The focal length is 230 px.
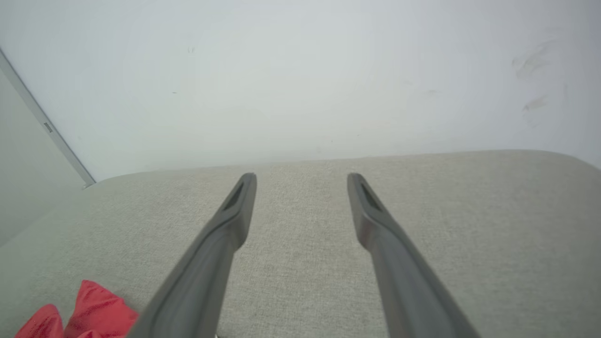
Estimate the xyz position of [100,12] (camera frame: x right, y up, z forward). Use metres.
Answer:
(-0.524, 0.402, 0.573)

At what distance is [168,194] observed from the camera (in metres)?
0.455

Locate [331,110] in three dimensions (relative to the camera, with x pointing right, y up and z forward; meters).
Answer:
(0.079, 0.139, 0.574)

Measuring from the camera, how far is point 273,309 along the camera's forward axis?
0.219 m

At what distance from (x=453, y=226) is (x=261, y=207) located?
0.255 m

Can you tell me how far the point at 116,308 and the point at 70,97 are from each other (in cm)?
87.2

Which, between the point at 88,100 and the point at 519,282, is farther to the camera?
the point at 88,100

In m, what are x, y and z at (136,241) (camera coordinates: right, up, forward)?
(-0.248, -0.116, 0.340)

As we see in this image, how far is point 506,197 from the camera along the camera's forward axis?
0.285m

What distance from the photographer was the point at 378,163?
42.0cm

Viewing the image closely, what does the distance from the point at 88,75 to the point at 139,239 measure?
2.167ft

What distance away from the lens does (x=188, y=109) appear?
661mm

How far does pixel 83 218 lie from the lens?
441 mm

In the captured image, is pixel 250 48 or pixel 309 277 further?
pixel 250 48

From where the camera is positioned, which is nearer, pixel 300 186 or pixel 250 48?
pixel 300 186

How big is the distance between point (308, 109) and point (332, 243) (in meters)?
0.393

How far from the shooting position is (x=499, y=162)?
35.7 centimetres

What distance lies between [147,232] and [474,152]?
570mm

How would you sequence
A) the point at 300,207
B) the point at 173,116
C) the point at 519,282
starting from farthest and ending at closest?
the point at 173,116 → the point at 300,207 → the point at 519,282

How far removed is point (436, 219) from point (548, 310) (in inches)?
4.76

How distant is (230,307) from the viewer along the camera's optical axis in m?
0.228

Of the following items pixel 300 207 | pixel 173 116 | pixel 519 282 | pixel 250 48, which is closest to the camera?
pixel 519 282

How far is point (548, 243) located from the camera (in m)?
0.221
